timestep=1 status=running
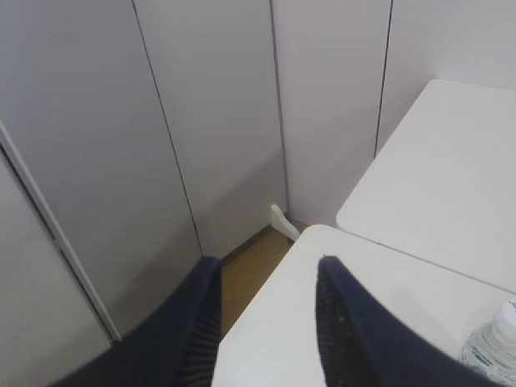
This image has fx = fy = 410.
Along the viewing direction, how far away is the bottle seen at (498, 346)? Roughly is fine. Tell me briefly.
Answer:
Roughly 14 inches.
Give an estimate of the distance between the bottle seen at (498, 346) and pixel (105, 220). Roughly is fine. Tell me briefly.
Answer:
Estimated: 32 inches.
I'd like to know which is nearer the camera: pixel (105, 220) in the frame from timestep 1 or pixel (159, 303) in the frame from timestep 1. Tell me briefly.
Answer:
Pixel (105, 220) in the frame from timestep 1 is closer.
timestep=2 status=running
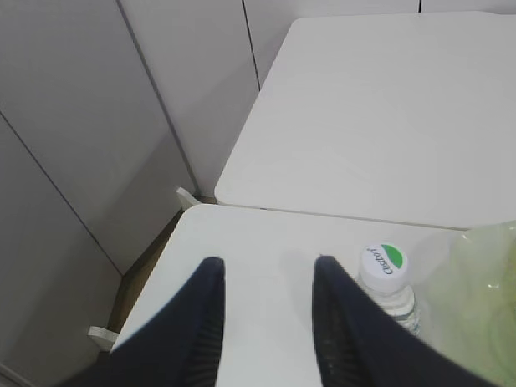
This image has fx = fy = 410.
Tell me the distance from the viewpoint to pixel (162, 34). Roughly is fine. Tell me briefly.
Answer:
44 inches.
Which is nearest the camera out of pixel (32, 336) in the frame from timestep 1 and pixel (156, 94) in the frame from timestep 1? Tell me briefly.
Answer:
The nearer one is pixel (32, 336) in the frame from timestep 1.
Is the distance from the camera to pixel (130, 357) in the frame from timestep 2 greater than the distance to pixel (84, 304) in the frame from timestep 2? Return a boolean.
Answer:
false
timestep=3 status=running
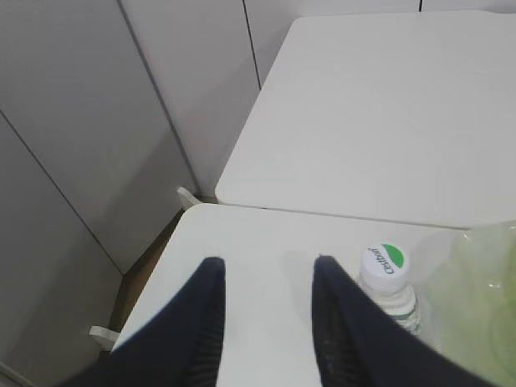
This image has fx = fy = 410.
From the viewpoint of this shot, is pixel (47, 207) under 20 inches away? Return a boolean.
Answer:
false
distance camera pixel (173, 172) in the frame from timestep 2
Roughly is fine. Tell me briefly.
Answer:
Looks like 56 inches.
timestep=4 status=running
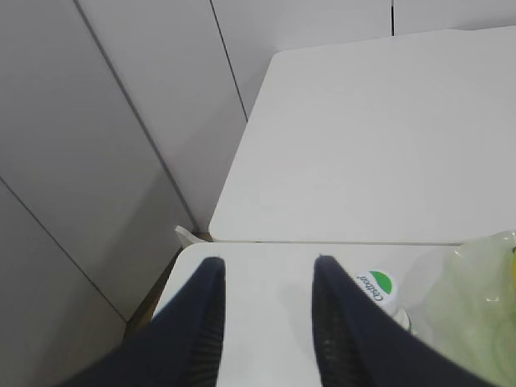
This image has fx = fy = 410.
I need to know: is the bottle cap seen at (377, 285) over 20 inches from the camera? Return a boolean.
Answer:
false
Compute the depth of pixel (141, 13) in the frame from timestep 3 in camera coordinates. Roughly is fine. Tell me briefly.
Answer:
I'd estimate 43 inches.
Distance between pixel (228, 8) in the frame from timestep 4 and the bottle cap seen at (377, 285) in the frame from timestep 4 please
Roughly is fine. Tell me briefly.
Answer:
Best guess: 33 inches.
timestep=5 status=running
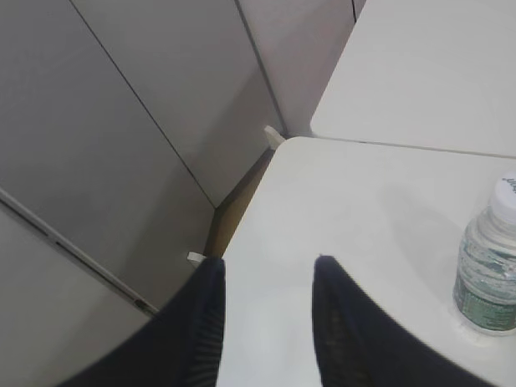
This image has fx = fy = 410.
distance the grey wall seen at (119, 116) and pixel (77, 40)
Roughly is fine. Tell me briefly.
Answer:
Around 7 inches, point to point.
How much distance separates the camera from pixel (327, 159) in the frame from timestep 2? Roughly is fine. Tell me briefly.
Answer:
Approximately 24 inches.
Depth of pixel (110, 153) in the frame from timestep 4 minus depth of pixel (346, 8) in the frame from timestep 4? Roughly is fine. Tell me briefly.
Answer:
Looks like 11 inches.
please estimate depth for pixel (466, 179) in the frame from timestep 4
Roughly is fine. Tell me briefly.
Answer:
Maybe 22 inches.
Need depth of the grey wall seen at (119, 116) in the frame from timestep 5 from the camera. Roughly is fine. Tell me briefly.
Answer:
About 38 inches.
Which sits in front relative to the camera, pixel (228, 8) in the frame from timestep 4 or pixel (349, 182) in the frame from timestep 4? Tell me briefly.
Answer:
Looks like pixel (349, 182) in the frame from timestep 4.
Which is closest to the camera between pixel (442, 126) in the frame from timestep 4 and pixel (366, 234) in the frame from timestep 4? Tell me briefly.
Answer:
Looks like pixel (366, 234) in the frame from timestep 4.
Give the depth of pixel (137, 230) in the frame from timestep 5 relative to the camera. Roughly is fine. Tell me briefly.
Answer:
Close to 41 inches.
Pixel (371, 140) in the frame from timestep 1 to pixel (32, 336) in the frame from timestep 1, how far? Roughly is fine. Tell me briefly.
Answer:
Looks like 39 inches.
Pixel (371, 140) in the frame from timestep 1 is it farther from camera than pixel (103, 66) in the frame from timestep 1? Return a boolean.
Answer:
true
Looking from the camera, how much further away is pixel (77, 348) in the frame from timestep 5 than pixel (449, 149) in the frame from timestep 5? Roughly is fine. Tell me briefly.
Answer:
Roughly 16 inches farther from the camera.
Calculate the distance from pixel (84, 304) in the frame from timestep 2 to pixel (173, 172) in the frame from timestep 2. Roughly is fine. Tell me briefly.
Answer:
It comes to 20 inches.
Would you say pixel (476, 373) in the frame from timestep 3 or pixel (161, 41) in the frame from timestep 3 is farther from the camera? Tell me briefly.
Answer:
Pixel (161, 41) in the frame from timestep 3 lies farther out.
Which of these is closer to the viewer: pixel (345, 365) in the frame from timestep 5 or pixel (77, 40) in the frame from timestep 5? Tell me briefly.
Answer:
Pixel (345, 365) in the frame from timestep 5 is closer.
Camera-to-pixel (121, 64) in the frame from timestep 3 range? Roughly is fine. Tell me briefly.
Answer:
Somewhere near 44 inches.
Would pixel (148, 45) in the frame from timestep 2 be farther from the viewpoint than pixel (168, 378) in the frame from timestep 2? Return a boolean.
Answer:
true
